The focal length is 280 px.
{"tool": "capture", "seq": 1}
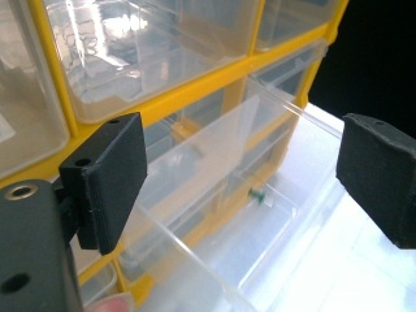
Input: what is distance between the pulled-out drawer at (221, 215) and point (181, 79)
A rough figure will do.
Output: 0.21 metres
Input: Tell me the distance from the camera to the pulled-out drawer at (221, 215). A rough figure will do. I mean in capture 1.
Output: 0.33 metres
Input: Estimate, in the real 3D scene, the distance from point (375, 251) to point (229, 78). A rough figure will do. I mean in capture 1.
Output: 0.30 metres
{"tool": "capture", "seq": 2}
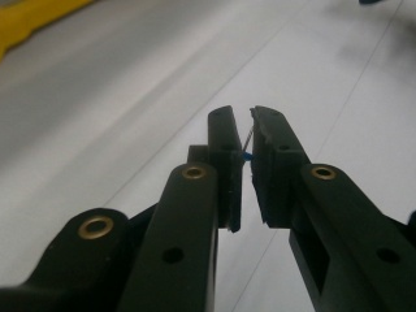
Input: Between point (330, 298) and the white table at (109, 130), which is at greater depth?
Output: The white table at (109, 130)
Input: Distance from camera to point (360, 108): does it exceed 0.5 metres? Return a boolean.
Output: False
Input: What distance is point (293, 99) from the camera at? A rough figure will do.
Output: 0.24 metres
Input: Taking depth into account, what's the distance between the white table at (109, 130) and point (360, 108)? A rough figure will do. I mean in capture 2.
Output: 0.21 metres
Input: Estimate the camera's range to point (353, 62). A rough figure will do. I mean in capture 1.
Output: 0.83 metres
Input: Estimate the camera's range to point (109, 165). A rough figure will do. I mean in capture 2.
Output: 0.18 metres
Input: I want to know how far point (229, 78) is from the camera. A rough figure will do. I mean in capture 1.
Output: 0.18 metres
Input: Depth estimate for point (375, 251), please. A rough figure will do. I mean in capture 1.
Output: 0.34 metres
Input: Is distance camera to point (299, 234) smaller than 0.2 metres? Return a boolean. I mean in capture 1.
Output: False
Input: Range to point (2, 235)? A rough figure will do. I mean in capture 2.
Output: 0.15 metres
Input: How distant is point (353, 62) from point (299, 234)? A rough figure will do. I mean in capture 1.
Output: 0.70 metres
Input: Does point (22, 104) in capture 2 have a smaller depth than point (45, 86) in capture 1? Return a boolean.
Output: False
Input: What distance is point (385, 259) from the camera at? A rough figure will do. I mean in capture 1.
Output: 0.33 metres
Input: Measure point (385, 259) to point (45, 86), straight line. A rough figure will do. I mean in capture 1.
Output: 0.39 metres
